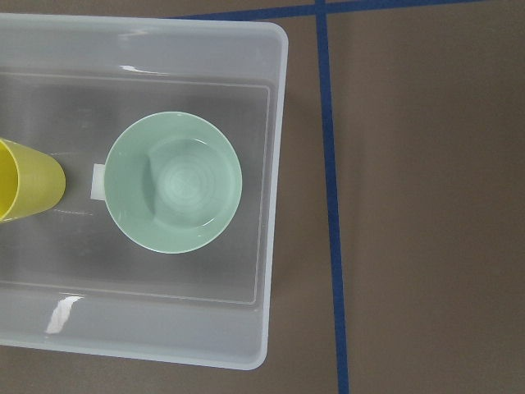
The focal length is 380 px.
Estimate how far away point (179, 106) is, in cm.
36.9
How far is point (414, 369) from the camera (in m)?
0.36
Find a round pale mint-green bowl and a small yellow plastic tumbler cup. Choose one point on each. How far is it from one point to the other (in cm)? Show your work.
Round pale mint-green bowl: at (174, 183), depth ≈ 36.8 cm
Small yellow plastic tumbler cup: at (25, 188), depth ≈ 30.9 cm
Gap in the image plane ≈ 10.8 cm
Depth gap = 36.8 - 30.9 = 5.9 cm
Distance = √(gap in the image plane² + depth gap²) = √(10.8² + 5.9²) = 12.3 cm
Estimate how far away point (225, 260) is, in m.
0.37
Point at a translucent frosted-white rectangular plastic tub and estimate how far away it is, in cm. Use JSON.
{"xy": [256, 205], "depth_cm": 36.5}
